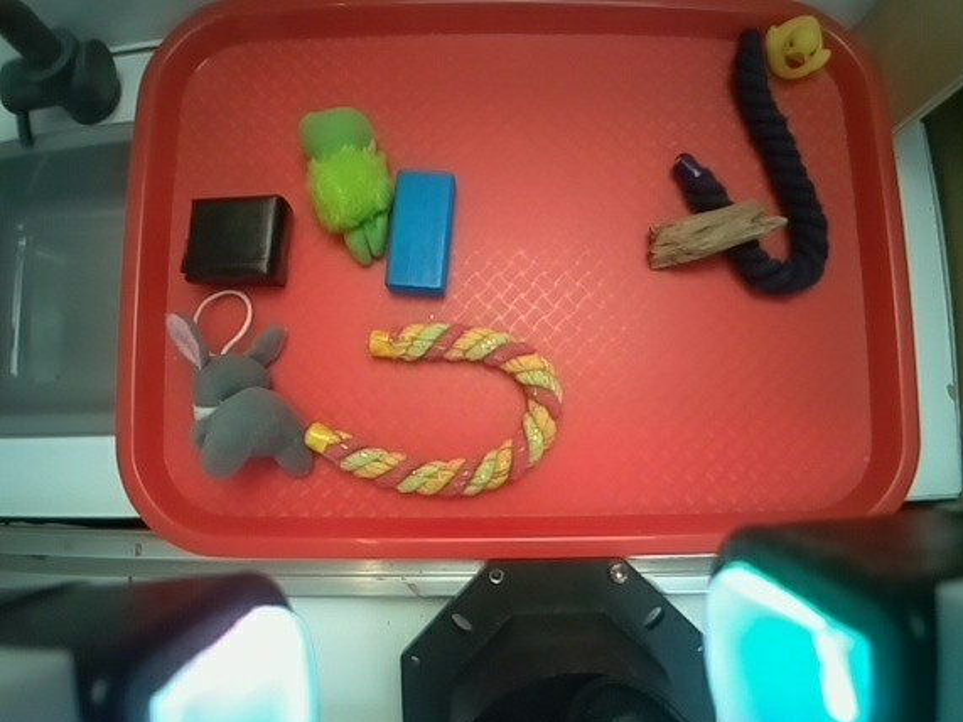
true distance the blue block located at (419,231) to the black box located at (235,238):
8.8 cm
width across the black box located at (235,238):
4.9 cm
the blue block located at (419,231) depth (from camera):
26.7 cm
the red tray located at (508,532) depth estimate:
26.2 cm
the red tray located at (508,532) distance from the green plush turtle located at (344,177):
18.2 cm
